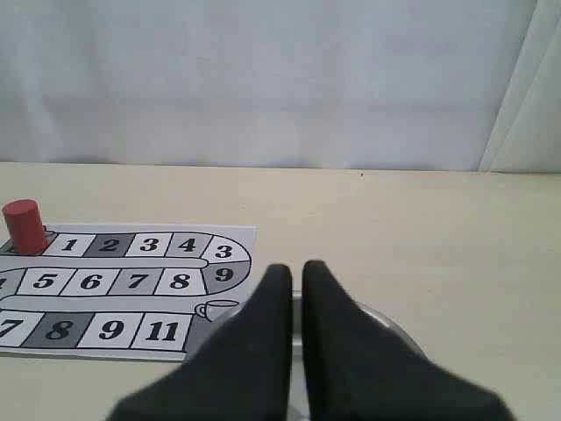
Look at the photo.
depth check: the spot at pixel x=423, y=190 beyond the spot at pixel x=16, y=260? yes
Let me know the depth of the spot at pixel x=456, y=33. The camera is 62.4 cm from the spot at pixel x=456, y=33.
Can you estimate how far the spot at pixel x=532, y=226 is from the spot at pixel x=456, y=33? approx 28.8 cm
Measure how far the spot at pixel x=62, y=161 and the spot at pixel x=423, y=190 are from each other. That's roughly 58.7 cm.
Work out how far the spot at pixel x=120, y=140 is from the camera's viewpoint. Looks like 70.7 cm.
